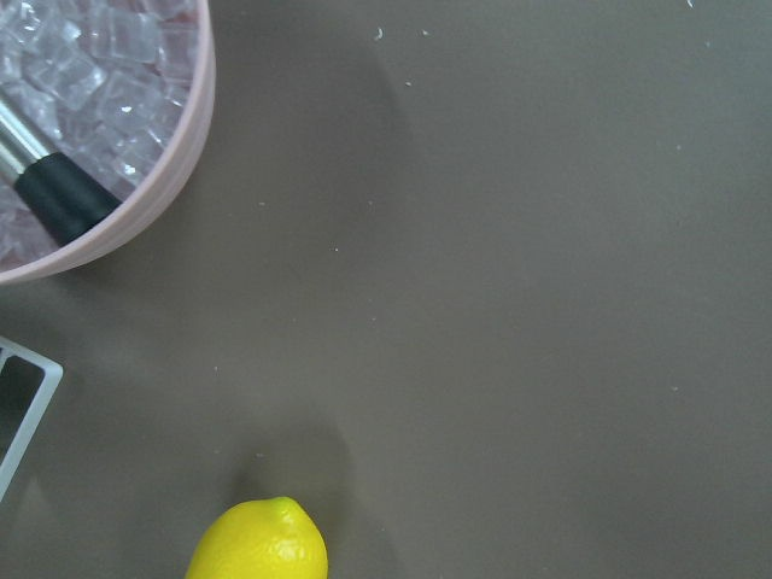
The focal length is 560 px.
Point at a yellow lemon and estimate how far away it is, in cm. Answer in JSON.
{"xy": [263, 539], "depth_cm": 25.0}
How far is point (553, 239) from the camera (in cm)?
31.2
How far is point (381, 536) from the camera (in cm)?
29.8
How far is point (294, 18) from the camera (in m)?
0.322
